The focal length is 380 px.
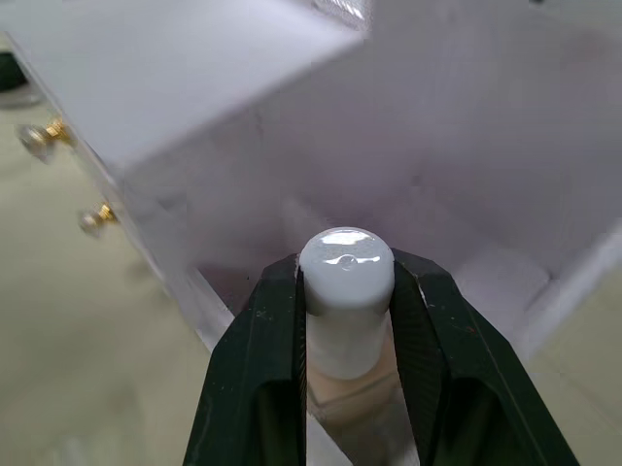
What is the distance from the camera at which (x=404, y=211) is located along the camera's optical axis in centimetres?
25.1

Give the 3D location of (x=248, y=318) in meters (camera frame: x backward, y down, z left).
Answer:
(-0.069, 0.016, 0.011)

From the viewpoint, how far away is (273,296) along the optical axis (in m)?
0.075

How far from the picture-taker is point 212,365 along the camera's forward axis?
6.1 cm

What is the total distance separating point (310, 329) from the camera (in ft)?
0.319

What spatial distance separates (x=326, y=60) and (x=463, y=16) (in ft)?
0.309

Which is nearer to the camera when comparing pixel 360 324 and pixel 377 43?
pixel 360 324

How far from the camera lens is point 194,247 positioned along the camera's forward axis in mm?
154

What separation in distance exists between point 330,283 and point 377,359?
38 mm

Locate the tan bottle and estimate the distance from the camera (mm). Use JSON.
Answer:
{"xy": [345, 282], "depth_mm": 83}

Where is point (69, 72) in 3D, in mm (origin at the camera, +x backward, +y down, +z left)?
(-153, -62, 96)

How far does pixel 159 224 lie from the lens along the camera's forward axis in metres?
0.137

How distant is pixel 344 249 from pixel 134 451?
0.161m

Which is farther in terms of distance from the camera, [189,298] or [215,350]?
[189,298]

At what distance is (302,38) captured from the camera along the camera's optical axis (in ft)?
0.540

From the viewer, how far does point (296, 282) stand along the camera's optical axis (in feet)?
0.264

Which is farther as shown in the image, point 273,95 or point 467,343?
point 273,95
